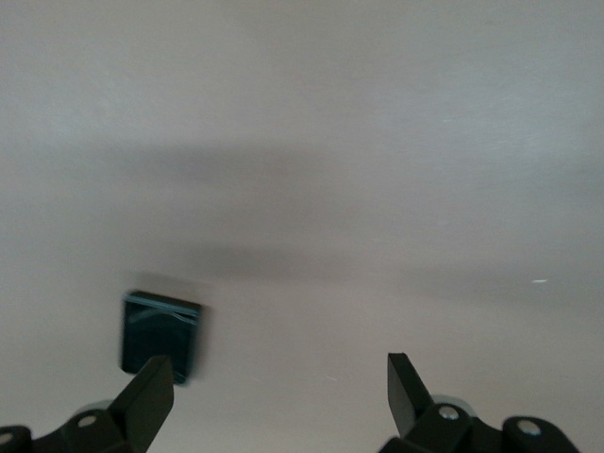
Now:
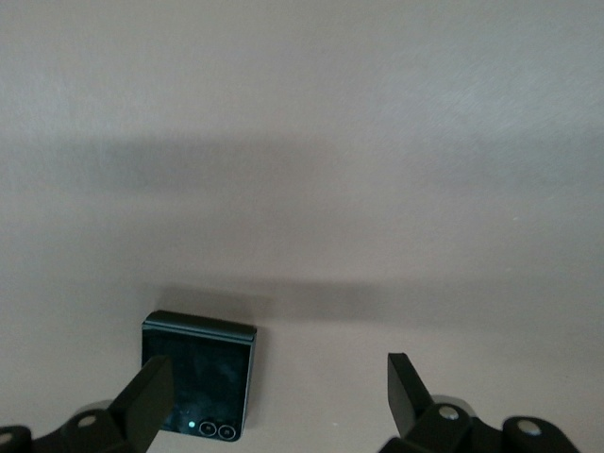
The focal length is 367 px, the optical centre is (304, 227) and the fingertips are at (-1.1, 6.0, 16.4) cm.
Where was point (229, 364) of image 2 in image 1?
[181, 329]
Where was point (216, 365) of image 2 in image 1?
[173, 329]
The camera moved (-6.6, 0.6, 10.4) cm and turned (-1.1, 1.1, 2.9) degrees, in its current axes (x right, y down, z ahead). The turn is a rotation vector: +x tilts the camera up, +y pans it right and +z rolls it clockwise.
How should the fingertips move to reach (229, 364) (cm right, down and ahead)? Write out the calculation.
Same point in image 1: (181, 329)
Lens distortion: small
Without the rotation = (181, 329) rotated by (1.1, -1.1, -2.9) degrees = (179, 328)
Shift in x = 179 - 229 = -50 px
Pixels from centre = 179 - 304 = -125 px
Depth = (focal length * move right - pixels from centre * move ahead) / shift = (367 * (-6.6) - (-125) * 10.4) / (-50) = (-2422.2 - (-1300)) / (-50) = -1122.2 / (-50) = 22.4 cm
Right of the camera = (x - centre x) * depth / focal length = (229 - 304) * 22.4 / 367 = -4.6 cm
Down from the camera = (y - centre y) * depth / focal length = (364 - 227) * 22.4 / 367 = 8.4 cm
Offset = (right, down, depth) - fingertips = (-4.6, 8.4, 22.4) - (-1.1, 6.0, 16.4) = (-3.5, 2.4, 6.0) cm
Is that point where the fingertips would close? no
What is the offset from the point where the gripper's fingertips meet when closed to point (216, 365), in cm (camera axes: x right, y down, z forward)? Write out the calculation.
Same point in image 1: (173, 329)
Lens distortion: small
Without the rotation = (173, 329) rotated by (1.1, -1.1, -2.9) degrees = (171, 329)
Shift in x = 171 - 216 = -45 px
Pixels from centre = 171 - 304 = -133 px
Depth = (focal length * move right - pixels from centre * move ahead) / shift = (367 * (-6.6) - (-133) * 10.4) / (-45) = (-2422.2 - (-1383.2)) / (-45) = -1039 / (-45) = 23.1 cm
Right of the camera = (x - centre x) * depth / focal length = (216 - 304) * 23.1 / 367 = -5.5 cm
Down from the camera = (y - centre y) * depth / focal length = (365 - 227) * 23.1 / 367 = 8.7 cm
Offset = (right, down, depth) - fingertips = (-5.5, 8.7, 23.1) - (-1.1, 6.0, 16.4) = (-4.4, 2.7, 6.7) cm
Is that point where the fingertips would close? no
